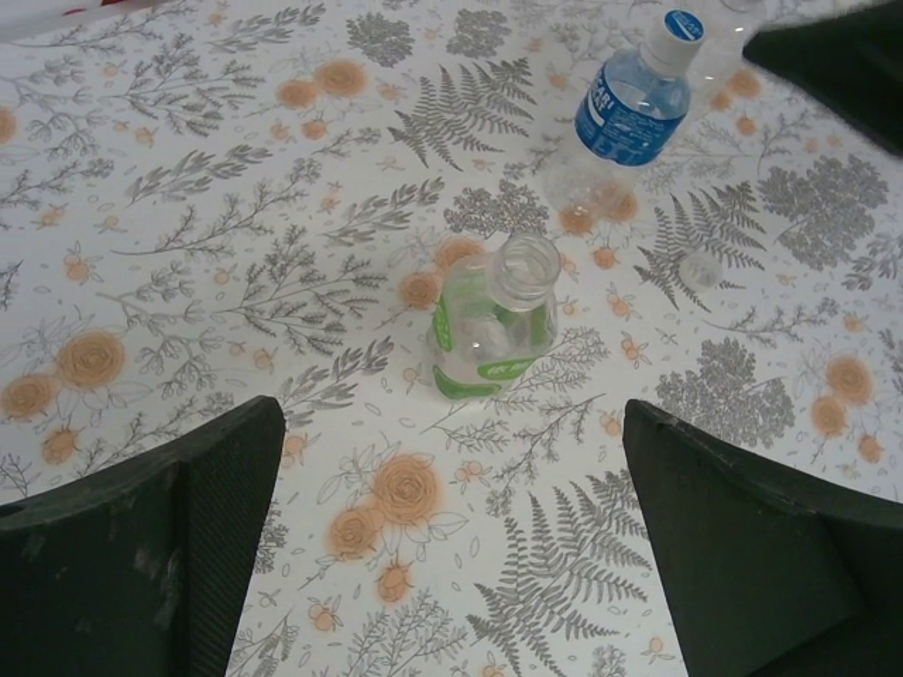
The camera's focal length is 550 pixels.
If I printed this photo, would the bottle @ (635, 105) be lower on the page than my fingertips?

No.

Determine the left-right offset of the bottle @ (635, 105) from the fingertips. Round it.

It comes to 11 centimeters to the right.

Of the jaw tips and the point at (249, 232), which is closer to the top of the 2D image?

The point at (249, 232) is nearer the top of the 2D image than the jaw tips.

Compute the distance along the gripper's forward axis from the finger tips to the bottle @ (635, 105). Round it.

25 centimeters in the pointing direction.

